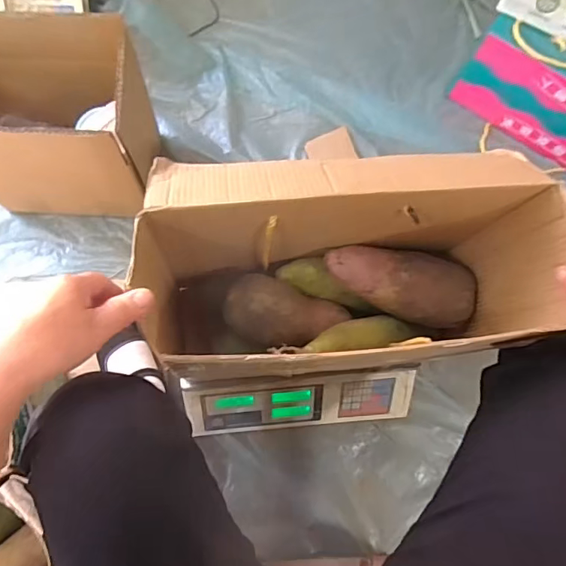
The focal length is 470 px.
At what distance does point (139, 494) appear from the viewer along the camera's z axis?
34.1 centimetres

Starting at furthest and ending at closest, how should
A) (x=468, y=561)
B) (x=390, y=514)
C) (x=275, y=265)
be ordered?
(x=390, y=514), (x=275, y=265), (x=468, y=561)

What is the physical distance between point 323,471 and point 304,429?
70 millimetres

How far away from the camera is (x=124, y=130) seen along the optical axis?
22.69 inches

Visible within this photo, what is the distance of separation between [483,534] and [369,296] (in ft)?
0.865

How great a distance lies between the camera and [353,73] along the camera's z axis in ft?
2.996

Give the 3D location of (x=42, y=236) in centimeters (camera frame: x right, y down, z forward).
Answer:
(-41.4, -7.8, 78.7)

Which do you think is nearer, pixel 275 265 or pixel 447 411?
pixel 275 265

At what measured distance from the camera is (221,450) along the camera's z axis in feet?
2.315

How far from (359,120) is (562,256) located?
0.492m

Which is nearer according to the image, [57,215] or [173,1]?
[57,215]

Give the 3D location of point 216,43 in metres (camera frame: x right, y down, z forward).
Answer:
(-0.123, -0.414, 0.891)

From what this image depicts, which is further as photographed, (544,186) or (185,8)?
(185,8)

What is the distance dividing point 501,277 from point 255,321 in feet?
0.878

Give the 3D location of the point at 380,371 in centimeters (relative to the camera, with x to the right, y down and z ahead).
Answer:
(13.2, 12.6, 67.1)

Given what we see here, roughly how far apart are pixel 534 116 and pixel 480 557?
2.292ft

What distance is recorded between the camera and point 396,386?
70.5cm

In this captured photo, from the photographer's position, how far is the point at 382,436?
0.740 meters

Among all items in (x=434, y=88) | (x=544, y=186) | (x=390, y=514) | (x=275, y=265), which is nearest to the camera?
(x=544, y=186)

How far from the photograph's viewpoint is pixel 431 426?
741 mm

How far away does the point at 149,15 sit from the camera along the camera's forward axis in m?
0.829

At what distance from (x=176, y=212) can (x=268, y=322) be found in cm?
17.8

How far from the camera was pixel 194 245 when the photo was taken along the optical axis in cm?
49.8
